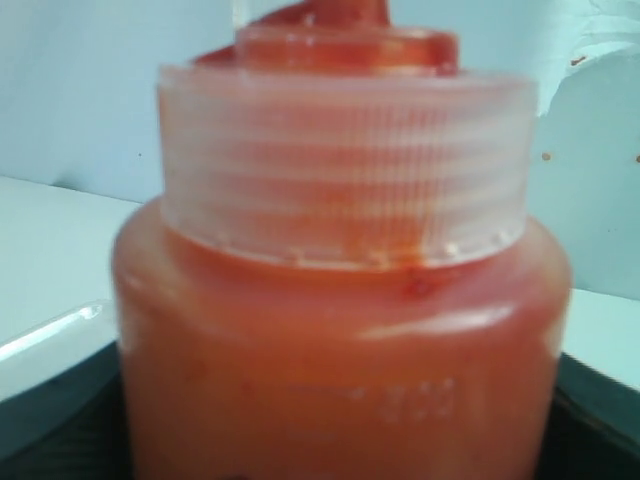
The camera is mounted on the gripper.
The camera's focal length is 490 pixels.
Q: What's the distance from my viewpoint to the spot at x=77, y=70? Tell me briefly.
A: The camera is separated from the spot at x=77, y=70 by 56.4 cm.
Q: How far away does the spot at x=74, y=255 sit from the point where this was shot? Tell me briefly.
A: Looking through the camera, the spot at x=74, y=255 is about 50.6 cm away.
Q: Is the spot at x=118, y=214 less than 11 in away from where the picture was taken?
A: No.
